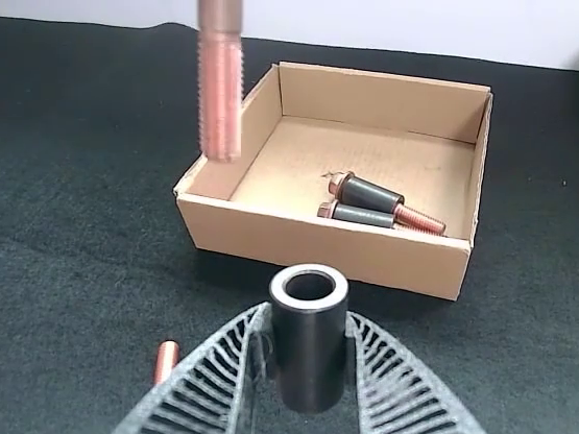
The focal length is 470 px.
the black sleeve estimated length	0.04 m
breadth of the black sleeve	0.02 m
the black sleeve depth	0.11 m
